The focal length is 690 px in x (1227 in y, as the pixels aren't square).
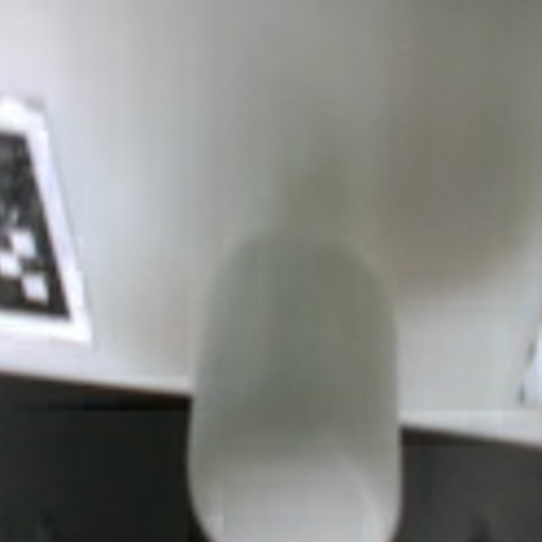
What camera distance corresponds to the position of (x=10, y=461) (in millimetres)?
306

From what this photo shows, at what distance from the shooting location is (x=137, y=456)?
0.291 meters

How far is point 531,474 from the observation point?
0.266 metres

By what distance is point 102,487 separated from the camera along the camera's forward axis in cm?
30.9

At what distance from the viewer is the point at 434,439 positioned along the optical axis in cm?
26.1

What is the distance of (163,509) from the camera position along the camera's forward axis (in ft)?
1.028

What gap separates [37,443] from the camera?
11.60 inches
